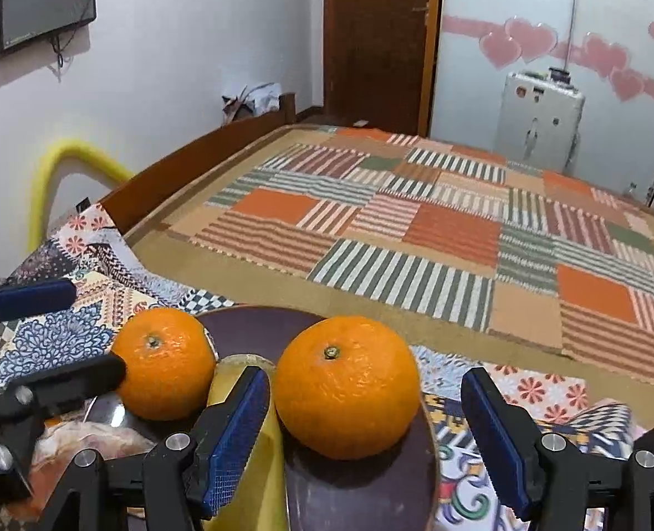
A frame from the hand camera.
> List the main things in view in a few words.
Orange fruits, yellow fruit, dark plate, patterned cloth, bed, white suitcase, door, gripper jaws
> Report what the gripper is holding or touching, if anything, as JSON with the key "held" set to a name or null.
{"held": null}
> does the camera sit more than 200 millimeters from the banana near column 251, row 504
No.
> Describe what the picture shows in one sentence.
Black gripper jaws with blue pads hover near two orange citrus fruits and a yellow fruit on a dark plate, with a bed under a striped patchwork cover behind them.
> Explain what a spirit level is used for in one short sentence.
It shows whether a surface is perfectly horizontal or vertical.
